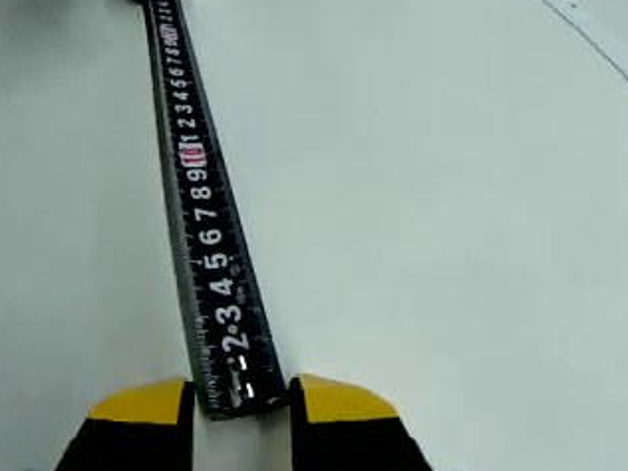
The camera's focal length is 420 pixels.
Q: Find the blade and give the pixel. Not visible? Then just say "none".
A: (197, 207)
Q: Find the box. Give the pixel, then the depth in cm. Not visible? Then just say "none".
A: none
